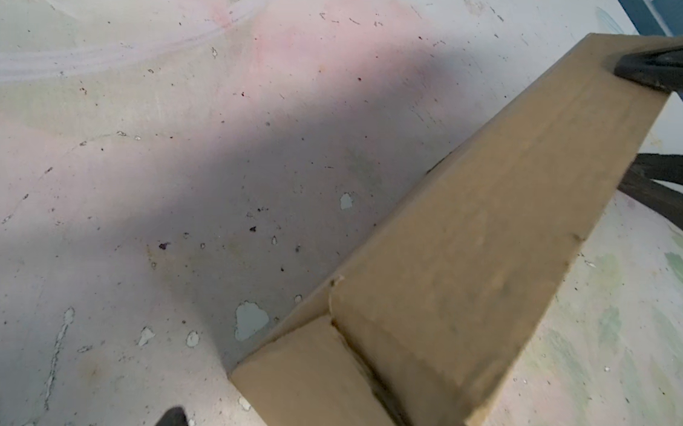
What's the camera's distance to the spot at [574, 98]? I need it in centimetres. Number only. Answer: 15.4
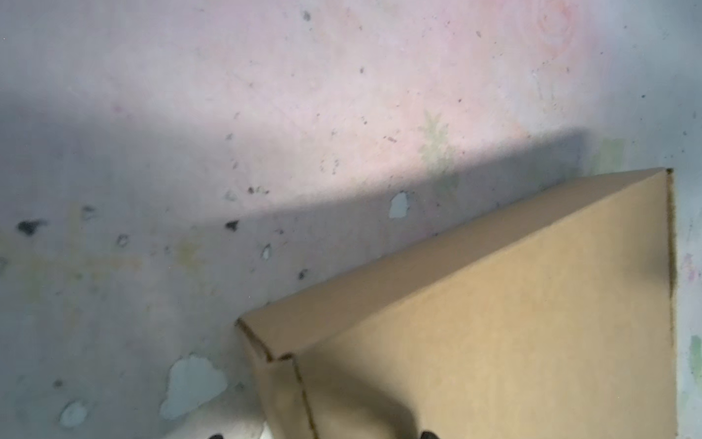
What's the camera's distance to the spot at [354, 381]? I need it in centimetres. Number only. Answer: 8.0
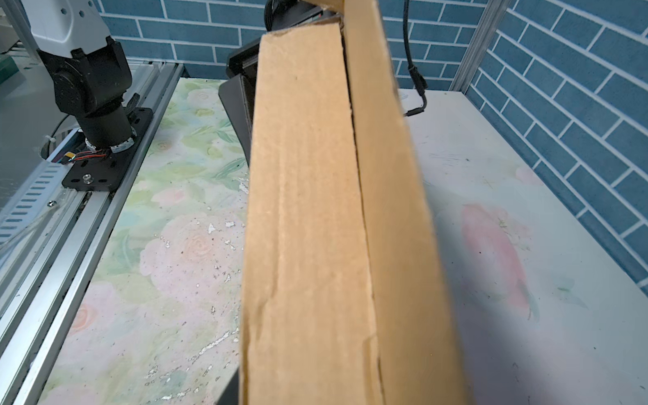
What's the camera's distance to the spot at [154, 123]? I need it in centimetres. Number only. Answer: 49.7
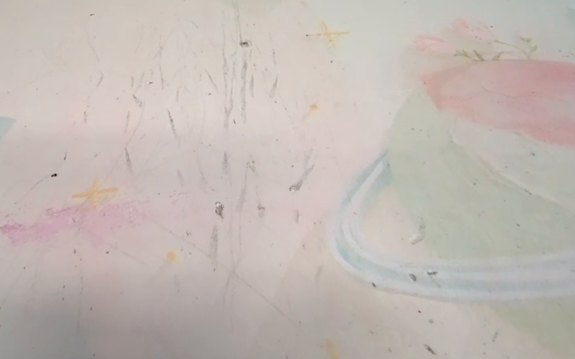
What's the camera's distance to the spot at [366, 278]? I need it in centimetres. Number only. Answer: 22.0
